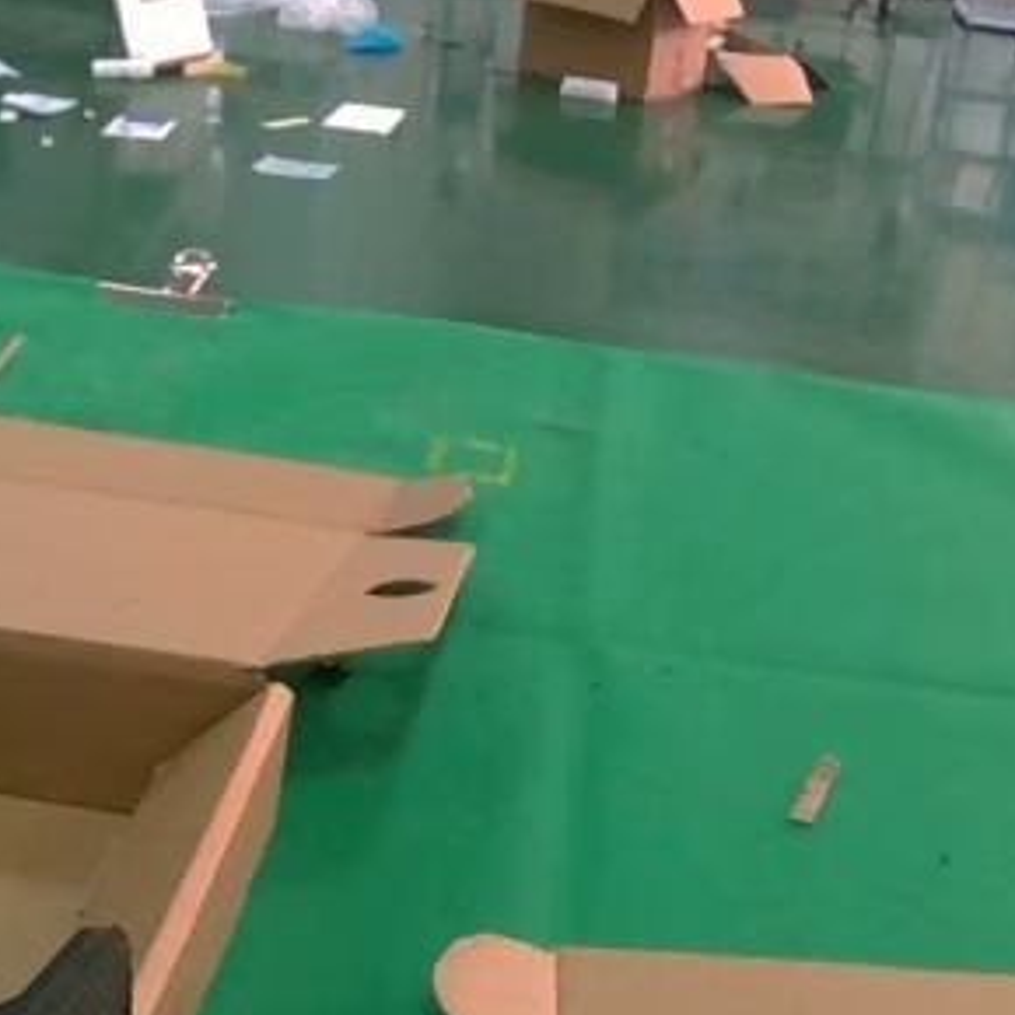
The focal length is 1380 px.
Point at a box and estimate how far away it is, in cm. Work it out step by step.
Location: (607, 22)
Edges: (524, 14), (708, 39)
Span in pixels = sqrt((708 - 524)**2 + (39 - 14)**2) = 186 px
Actual span ~ 55.9 cm
Depth = focal length * actual span / span in pixels = 1380 * 55.9 / 186 = 414.7 cm
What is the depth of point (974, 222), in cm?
350.4
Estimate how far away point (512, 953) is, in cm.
36.4
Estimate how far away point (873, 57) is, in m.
4.779
